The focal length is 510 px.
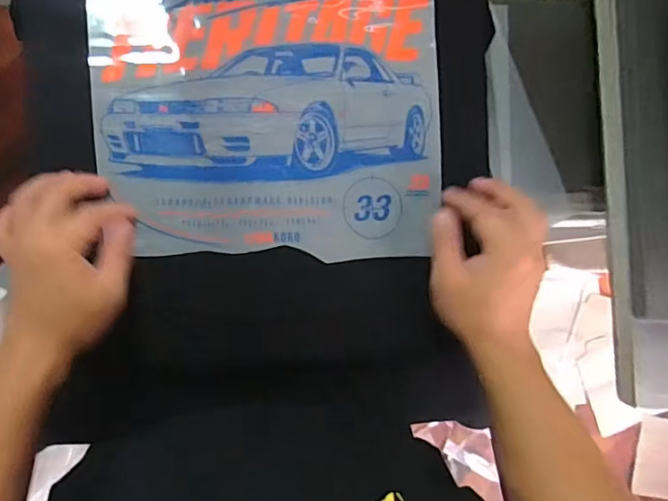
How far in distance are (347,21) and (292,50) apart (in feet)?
0.20

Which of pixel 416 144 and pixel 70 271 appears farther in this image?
pixel 416 144

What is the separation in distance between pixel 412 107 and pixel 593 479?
31.9 cm

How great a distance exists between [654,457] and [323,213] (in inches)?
60.85

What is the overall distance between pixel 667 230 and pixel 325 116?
1.061 ft

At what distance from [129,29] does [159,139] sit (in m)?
0.10

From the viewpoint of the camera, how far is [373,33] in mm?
474

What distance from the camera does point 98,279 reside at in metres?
0.34

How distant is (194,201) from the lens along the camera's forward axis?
41.9 cm

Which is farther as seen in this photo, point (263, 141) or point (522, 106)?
point (522, 106)

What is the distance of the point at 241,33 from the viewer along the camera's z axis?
439mm

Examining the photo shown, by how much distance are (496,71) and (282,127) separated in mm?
281

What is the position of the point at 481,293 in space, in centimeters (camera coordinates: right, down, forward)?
(10.9, 3.3, 41.7)

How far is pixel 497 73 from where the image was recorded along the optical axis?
1.963 ft

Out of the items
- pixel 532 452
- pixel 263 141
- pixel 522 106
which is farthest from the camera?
pixel 522 106

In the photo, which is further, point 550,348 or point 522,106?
point 550,348

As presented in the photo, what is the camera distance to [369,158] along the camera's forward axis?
1.526 ft

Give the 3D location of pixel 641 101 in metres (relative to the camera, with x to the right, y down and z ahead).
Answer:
(0.277, -0.137, 0.539)

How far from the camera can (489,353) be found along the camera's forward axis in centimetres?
41.8

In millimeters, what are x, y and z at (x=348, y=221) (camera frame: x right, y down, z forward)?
(9, -25, 455)

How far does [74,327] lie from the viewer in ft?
1.07

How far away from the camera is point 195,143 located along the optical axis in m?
0.42

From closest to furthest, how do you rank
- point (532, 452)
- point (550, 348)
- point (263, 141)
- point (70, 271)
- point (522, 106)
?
point (70, 271)
point (532, 452)
point (263, 141)
point (522, 106)
point (550, 348)
